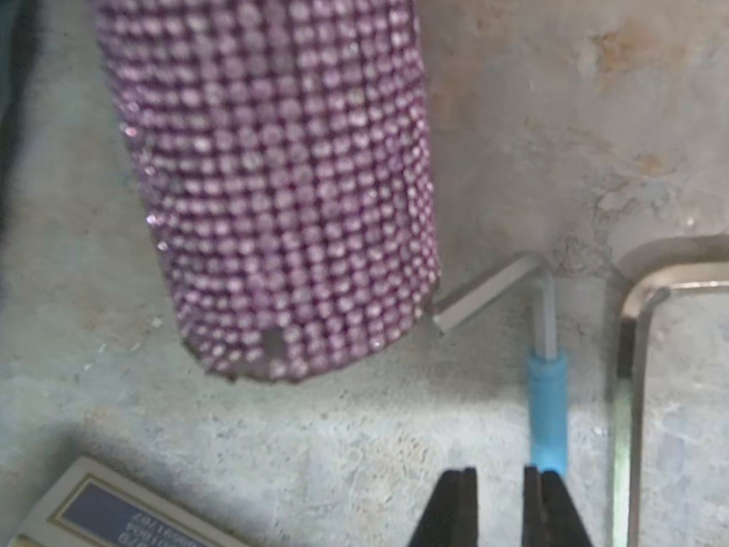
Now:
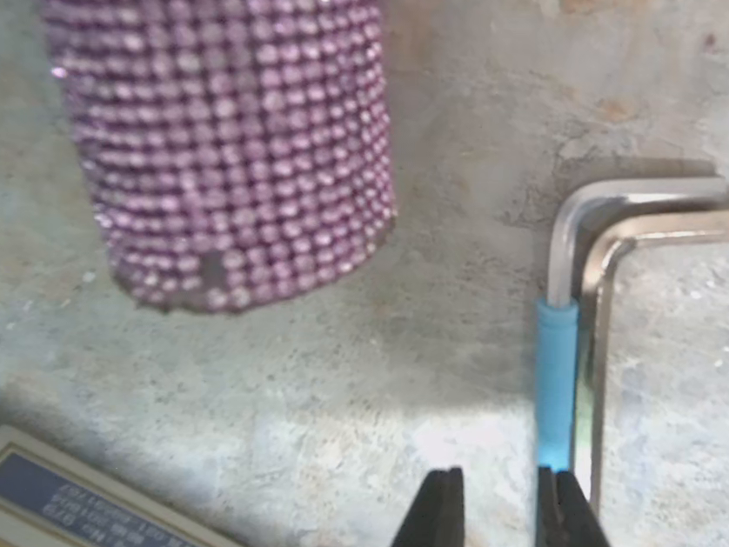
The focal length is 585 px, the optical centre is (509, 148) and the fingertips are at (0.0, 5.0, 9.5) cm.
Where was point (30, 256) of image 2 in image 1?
[104, 303]
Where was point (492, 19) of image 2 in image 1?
[531, 80]
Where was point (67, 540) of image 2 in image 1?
out of view
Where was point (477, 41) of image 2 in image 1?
[516, 101]
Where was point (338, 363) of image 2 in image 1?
[387, 403]
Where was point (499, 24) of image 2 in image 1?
[538, 84]
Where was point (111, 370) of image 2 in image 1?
[177, 407]
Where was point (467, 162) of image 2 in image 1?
[508, 215]
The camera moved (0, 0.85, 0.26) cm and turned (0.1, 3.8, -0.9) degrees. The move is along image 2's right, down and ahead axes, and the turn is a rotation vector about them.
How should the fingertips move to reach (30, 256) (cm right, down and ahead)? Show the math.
In image 1: (104, 303)
Lens distortion: small
Corrected for the turn = (104, 303) rotated by (-0.1, -3.8, 0.9) degrees = (41, 305)
Disparity in y = 305 - 256 = 49 px
Pixels from centre = 305 - 148 = 157 px
Depth = (focal length * move down - pixels from centre * move ahead) / disparity = (585 * 0.85 - 157 * 0.26) / 49 = (497.25 - 40.82) / 49 = 456.43 / 49 = 9.3 cm
Right of the camera = (x - centre x) * depth / focal length = (30 - 509) * 9.3 / 585 = -7.6 cm
Down from the camera = (y - centre y) * depth / focal length = (256 - 148) * 9.3 / 585 = 1.7 cm
From the fingertips = (right, down, depth) - fingertips = (-7.6, 1.7, 9.3) - (0.0, 5.0, 9.5) = (-7.6, -3.3, -0.2) cm
If I closed now, would that point be between the fingertips? no
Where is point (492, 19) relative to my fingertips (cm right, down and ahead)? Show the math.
In image 1: (531, 80)
Lens distortion: small
Corrected for the turn = (531, 80) rotated by (-0.1, -3.8, 0.9) degrees = (493, 81)
Disparity in y = 81 - 19 = 62 px
Pixels from centre = 81 - 148 = -67 px
Depth = (focal length * move down - pixels from centre * move ahead) / disparity = (585 * 0.85 - (-67) * 0.26) / 62 = (497.25 - (-17.42)) / 62 = 514.67 / 62 = 8.3 cm
Right of the camera = (x - centre x) * depth / focal length = (492 - 509) * 8.3 / 585 = -0.2 cm
Down from the camera = (y - centre y) * depth / focal length = (19 - 148) * 8.3 / 585 = -1.8 cm
From the fingertips = (right, down, depth) - fingertips = (-0.2, -1.8, 8.3) - (0.0, 5.0, 9.5) = (-0.2, -6.8, -1.2) cm
If I closed now, would that point be between the fingertips? no
